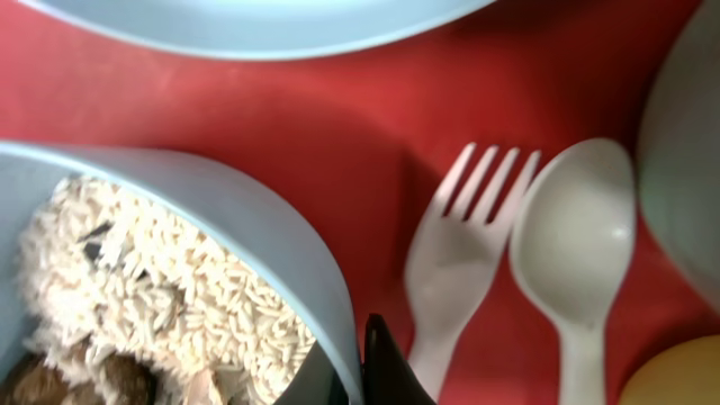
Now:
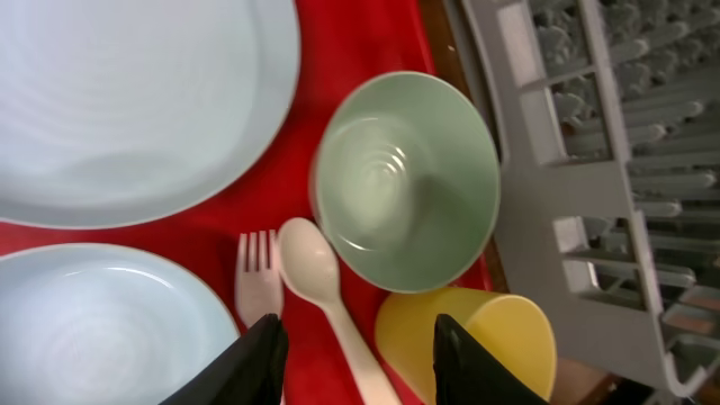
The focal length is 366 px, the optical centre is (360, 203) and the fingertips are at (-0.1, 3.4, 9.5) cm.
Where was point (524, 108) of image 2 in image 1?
out of view
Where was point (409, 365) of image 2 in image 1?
out of view
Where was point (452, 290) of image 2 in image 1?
out of view
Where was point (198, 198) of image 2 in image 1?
[398, 27]
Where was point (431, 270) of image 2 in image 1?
out of view
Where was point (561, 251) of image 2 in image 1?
out of view
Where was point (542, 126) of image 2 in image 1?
out of view
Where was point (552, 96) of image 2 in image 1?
out of view
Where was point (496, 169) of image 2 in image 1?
out of view
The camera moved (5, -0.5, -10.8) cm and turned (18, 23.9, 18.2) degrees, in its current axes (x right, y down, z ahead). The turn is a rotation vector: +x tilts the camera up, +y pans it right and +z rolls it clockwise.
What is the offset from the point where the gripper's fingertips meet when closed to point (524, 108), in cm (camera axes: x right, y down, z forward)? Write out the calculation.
Match in image 1: out of view, so can't triangulate
Depth by eye ≈ 22.8 cm
Right of the camera = (x − centre x) × depth ÷ focal length = (524 − 360) × 22.8 ÷ 366 = 10.2 cm
Down from the camera = (y − centre y) × depth ÷ focal length = (108 − 203) × 22.8 ÷ 366 = -5.9 cm
Offset = (right, down, depth) − fingertips = (10.2, -5.9, 22.8) − (-0.1, 3.4, 9.5) = (10.3, -9.3, 13.3) cm
Would closing now pinch that exact spot? no
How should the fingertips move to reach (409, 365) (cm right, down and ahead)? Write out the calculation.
Match in image 1: out of view, so can't triangulate
Depth by eye ≈ 19.2 cm
Right of the camera = (x − centre x) × depth ÷ focal length = (409 − 360) × 19.2 ÷ 366 = 2.6 cm
Down from the camera = (y − centre y) × depth ÷ focal length = (365 − 203) × 19.2 ÷ 366 = 8.5 cm
Offset = (right, down, depth) − fingertips = (2.6, 8.5, 19.2) − (-0.1, 3.4, 9.5) = (2.7, 5.1, 9.7) cm
Would closing now pinch that exact spot? no
